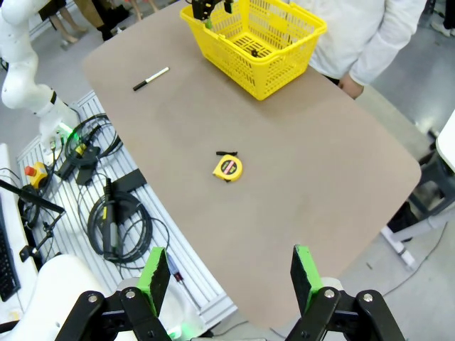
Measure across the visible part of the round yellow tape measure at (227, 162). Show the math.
True span: about 7.0 cm
Endpoints: (227, 181), (228, 153)
Span in the image = sqrt((228 - 227)^2 + (181 - 153)^2) = 28 px
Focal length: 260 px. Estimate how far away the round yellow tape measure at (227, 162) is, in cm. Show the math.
Depth = focal length * true span / span in the image = 260 * 7.0 / 28 = 65.0 cm
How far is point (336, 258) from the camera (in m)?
0.500
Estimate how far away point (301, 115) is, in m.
0.648
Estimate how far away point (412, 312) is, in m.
1.121
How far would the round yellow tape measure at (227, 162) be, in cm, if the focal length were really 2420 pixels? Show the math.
Depth = focal length * true span / span in the image = 2420 * 7.0 / 28 = 605.0 cm
